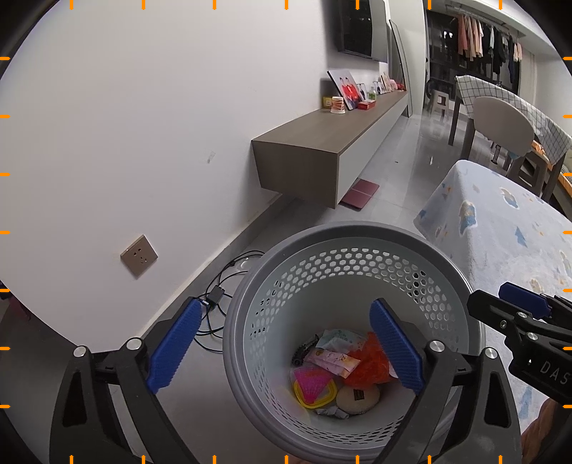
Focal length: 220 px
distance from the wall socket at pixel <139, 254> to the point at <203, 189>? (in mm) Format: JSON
{"estimate_mm": 267}
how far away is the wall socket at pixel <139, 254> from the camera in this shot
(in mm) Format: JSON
{"estimate_mm": 474}
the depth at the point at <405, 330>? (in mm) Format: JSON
{"estimate_mm": 79}
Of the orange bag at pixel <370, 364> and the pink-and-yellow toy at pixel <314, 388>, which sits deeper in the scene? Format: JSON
{"estimate": "pink-and-yellow toy"}
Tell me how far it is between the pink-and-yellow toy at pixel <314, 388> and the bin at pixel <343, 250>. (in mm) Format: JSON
{"estimate_mm": 251}
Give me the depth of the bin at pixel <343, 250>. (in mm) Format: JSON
{"estimate_mm": 279}
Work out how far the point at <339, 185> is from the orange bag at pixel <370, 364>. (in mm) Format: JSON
{"estimate_mm": 540}
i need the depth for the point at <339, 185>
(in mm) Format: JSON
{"estimate_mm": 671}
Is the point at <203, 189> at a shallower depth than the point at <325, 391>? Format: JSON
{"estimate": false}
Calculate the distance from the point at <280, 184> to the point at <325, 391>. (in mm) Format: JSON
{"estimate_mm": 652}
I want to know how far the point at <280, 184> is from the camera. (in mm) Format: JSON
{"estimate_mm": 766}
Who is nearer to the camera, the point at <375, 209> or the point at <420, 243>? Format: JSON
{"estimate": "point at <420, 243>"}
